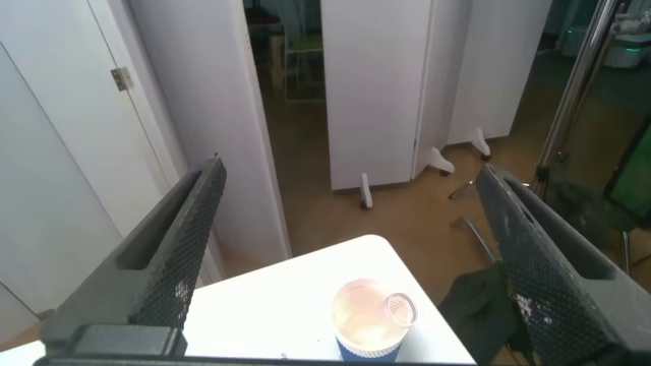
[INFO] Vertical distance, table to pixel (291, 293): 0.0 inches
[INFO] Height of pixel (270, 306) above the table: 0.0 inches
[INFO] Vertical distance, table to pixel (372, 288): 3.6 inches
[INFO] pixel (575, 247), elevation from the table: 12.0 inches
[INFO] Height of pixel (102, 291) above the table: 12.4 inches
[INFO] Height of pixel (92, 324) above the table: 12.4 inches
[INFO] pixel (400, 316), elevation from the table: 3.5 inches
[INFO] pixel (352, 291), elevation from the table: 3.5 inches
